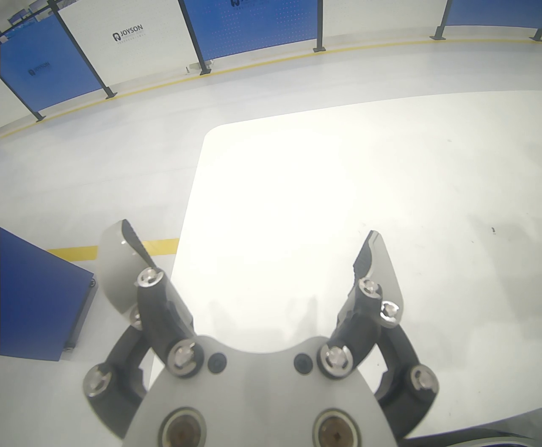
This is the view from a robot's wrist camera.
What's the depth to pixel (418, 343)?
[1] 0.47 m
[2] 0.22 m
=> 2
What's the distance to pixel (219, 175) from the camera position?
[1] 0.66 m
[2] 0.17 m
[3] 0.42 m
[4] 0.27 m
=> 3
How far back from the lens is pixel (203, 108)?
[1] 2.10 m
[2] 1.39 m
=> 1
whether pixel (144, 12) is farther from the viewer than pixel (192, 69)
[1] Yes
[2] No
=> 2
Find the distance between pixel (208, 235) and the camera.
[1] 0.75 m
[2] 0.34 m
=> 2
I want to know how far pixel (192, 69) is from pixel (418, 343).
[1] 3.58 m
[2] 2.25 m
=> 1
